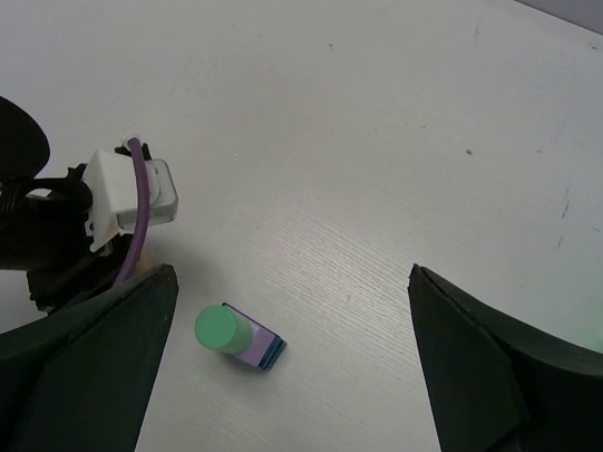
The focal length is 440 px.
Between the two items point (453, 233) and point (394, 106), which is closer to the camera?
point (453, 233)

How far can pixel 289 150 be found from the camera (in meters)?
0.481

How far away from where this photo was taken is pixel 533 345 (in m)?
0.080

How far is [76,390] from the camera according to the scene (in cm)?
8.8

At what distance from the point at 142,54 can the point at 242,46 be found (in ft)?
0.411

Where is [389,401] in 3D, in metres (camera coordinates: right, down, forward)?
(0.079, 0.157, 0.390)

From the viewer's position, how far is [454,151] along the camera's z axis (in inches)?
18.33

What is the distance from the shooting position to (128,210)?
289 millimetres

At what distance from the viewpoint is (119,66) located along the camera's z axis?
536mm

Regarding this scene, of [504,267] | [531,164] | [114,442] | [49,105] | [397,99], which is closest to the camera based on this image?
[114,442]

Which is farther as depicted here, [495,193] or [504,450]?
[495,193]

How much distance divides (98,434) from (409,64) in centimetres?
50.2

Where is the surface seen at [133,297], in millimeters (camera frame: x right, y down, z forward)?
(-45, 19, 116)

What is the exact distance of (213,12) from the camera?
1.814 feet

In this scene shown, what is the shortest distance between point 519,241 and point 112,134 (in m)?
0.459

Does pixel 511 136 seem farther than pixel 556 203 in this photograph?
Yes

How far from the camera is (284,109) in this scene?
498 millimetres

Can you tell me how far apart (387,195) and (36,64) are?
1.525 feet

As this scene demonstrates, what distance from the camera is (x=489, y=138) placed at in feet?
1.532

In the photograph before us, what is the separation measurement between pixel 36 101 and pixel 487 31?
54.9 cm

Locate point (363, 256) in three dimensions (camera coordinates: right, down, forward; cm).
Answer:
(6.2, 3.0, 43.5)

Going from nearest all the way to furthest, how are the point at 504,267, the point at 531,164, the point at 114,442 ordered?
the point at 114,442 → the point at 504,267 → the point at 531,164

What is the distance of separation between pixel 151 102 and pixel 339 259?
0.953 feet
